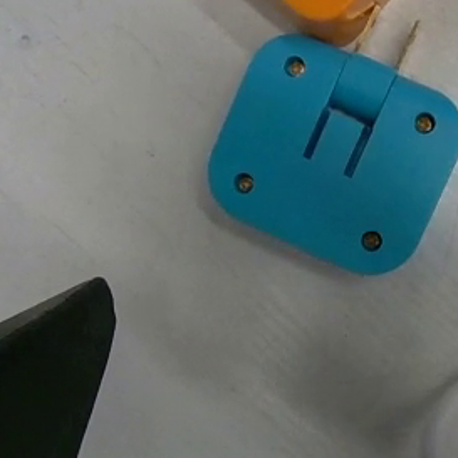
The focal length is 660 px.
Is the gripper opening of 10 centimeters too narrow to fit around the blue plug @ (x=334, y=155)?
(a) Yes
(b) No
(b)
hey, quick one: which side does the blue plug @ (x=334, y=155) need to scoot toward to be centred horizontally in the picture?
(a) left
(b) right
(a)
